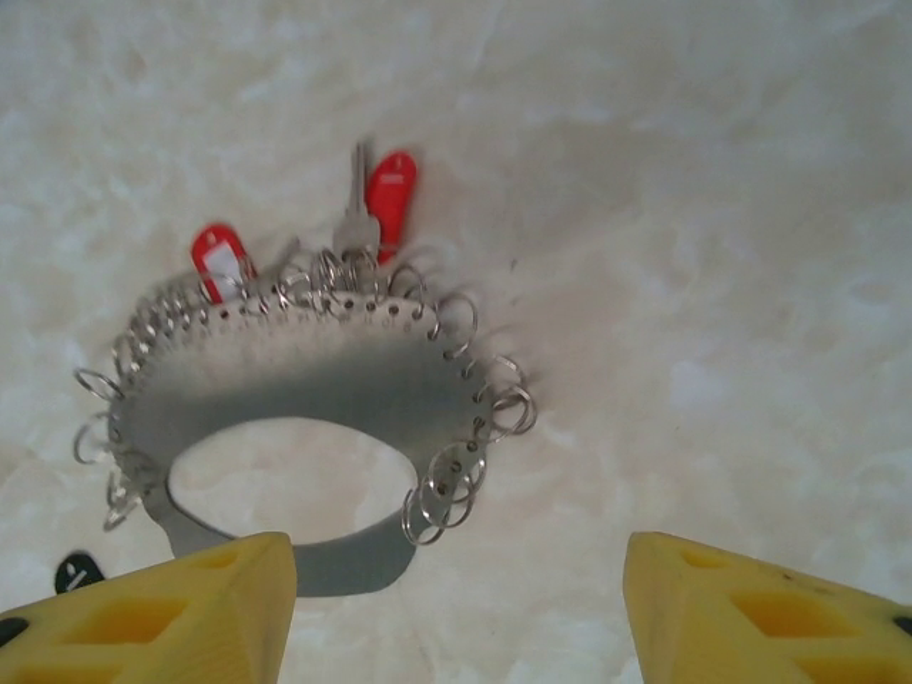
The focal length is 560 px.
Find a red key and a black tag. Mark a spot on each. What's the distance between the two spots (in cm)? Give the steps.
Red key: pixel (391, 184), depth ~ 22.5 cm
Black tag: pixel (77, 570), depth ~ 24.7 cm
Difference in the image plane ~ 21.8 cm
Depth difference = 24.7 - 22.5 = 2.2 cm
Total distance = sqrt(difference in the image plane**2 + depth difference**2) = sqrt(21.8**2 + 2.2**2) = 21.9 cm
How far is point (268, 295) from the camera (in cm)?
24.0
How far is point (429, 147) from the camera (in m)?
0.229
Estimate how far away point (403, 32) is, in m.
0.240
